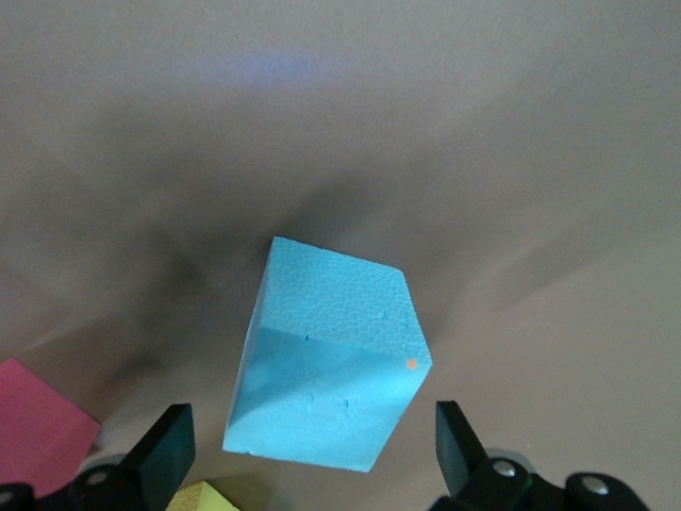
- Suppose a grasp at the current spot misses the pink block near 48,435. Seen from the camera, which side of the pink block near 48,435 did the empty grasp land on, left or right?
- Right
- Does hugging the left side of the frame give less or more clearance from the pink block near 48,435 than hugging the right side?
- Less
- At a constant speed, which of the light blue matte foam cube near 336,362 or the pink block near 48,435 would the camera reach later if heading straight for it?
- The pink block
